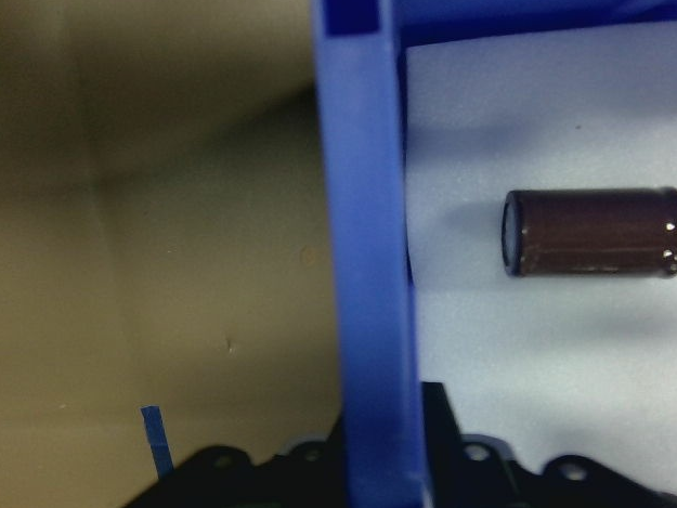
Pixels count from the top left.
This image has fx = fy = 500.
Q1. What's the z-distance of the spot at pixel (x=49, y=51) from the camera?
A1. about 21.5 centimetres

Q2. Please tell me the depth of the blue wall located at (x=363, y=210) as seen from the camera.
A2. about 7.5 centimetres

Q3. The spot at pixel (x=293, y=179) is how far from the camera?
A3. about 21.4 centimetres

